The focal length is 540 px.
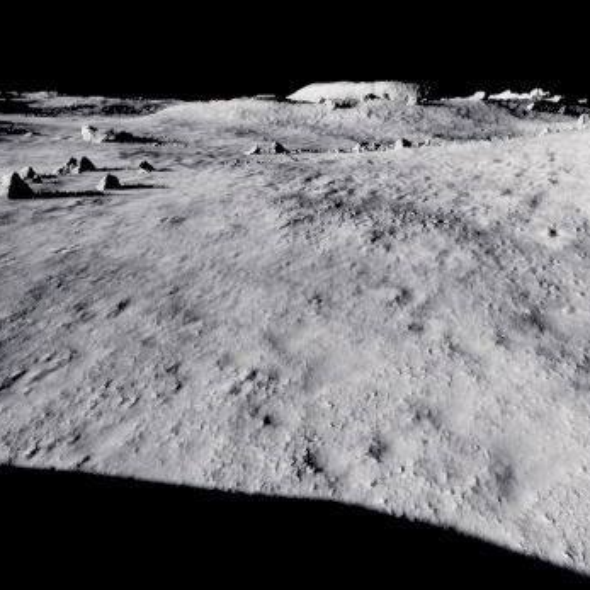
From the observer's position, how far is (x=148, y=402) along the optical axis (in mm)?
10397

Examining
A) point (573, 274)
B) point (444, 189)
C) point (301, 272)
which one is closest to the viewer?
point (573, 274)

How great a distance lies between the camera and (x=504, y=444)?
8261mm

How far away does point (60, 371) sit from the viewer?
1162cm

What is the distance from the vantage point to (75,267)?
16.7 m

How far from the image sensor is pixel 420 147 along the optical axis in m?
51.0

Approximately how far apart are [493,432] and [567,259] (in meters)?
8.08

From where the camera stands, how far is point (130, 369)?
37.6 feet

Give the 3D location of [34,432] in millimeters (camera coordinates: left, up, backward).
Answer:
(4305, -2328, -9901)

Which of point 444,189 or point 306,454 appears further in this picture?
point 444,189

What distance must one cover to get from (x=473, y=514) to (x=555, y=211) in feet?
49.4

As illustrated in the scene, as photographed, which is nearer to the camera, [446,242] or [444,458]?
[444,458]

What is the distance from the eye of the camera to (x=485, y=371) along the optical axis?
10.1m

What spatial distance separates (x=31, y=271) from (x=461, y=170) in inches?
875

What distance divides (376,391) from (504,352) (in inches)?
113

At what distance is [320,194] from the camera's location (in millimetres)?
25627

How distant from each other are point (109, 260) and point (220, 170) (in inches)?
881

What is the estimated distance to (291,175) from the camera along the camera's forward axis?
1303 inches

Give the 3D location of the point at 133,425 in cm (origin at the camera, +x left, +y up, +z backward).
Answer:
(270, -225, -981)

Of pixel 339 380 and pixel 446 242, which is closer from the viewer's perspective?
pixel 339 380

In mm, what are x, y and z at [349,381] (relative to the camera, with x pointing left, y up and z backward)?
(-1081, -1655, -10335)

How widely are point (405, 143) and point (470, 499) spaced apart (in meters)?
51.2

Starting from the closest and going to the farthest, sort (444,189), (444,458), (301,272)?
(444,458), (301,272), (444,189)
